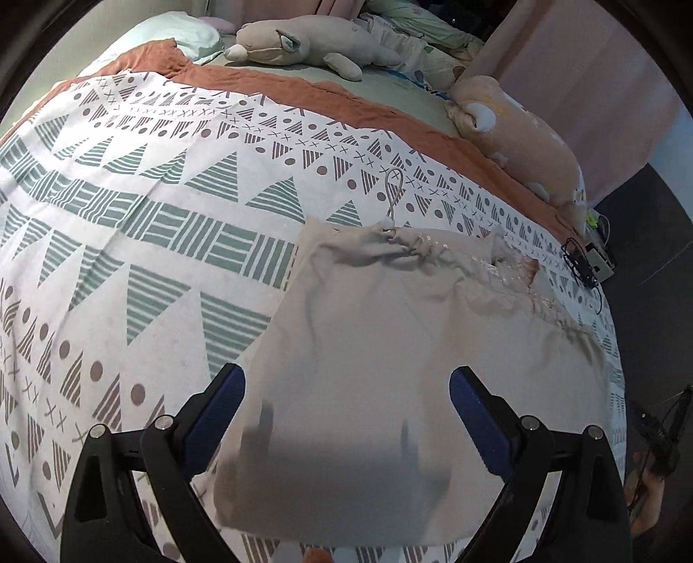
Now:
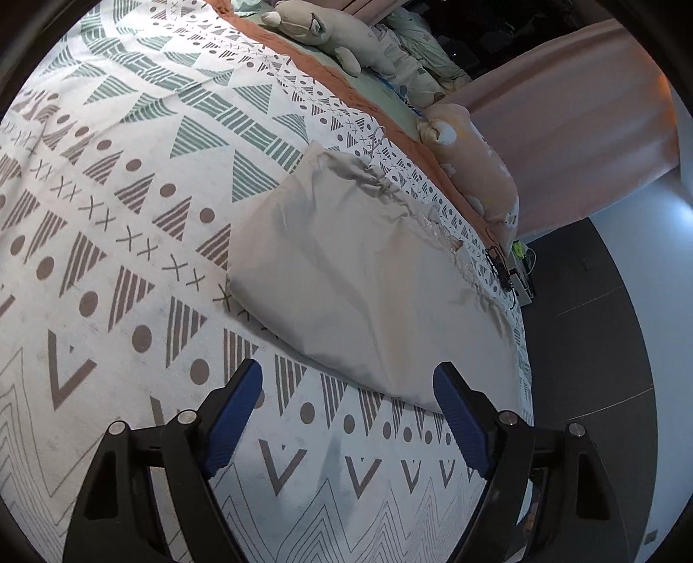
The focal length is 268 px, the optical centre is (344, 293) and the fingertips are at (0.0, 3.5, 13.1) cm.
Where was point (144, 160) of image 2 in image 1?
[102, 360]
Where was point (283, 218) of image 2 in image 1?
[280, 381]
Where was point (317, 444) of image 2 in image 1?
out of view
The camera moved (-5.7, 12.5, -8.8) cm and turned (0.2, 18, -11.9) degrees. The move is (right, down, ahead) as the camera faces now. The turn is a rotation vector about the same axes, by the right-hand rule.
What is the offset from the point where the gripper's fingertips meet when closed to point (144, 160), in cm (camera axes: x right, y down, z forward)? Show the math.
Same point in image 1: (102, 360)
Lens distortion: too large to triangulate
Depth: about 16.4 cm
Right of the camera: about -17.6 cm
Down from the camera: about -11.8 cm
Offset = (right, down, depth) - fingertips = (-17.6, -11.8, 16.4) - (0.0, 3.5, 13.1) = (-17.6, -15.3, 3.3) cm
If I closed now, would that point be between the fingertips? no
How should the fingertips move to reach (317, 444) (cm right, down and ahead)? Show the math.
Same point in image 1: out of view, so can't triangulate
Depth: about 18.1 cm
Right of the camera: about -2.1 cm
Down from the camera: about 11.5 cm
Offset = (right, down, depth) - fingertips = (-2.1, 11.5, 18.1) - (0.0, 3.5, 13.1) = (-2.1, 8.0, 5.0) cm
If I closed now, would that point be between the fingertips? no
